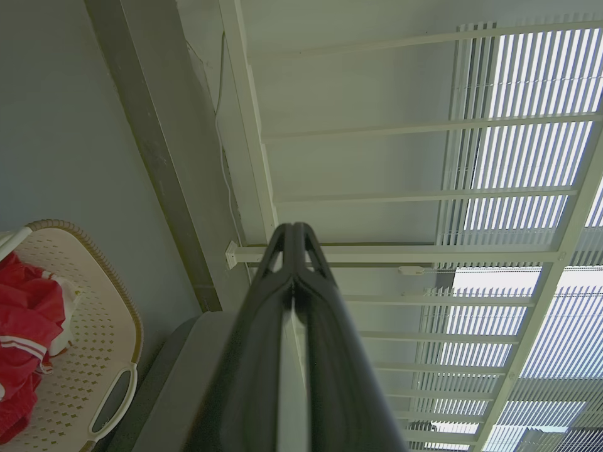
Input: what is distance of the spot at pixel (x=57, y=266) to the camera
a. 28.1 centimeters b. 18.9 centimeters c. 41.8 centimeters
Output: c
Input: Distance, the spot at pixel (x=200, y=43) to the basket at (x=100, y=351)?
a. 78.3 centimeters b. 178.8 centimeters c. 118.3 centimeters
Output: a
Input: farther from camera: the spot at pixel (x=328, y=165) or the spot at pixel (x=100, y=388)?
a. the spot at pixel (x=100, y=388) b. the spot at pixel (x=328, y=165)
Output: b
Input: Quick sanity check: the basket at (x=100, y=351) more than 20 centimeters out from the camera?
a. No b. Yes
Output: b
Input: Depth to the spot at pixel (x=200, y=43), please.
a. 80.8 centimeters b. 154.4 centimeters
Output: a
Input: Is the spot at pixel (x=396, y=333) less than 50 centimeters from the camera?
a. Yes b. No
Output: b
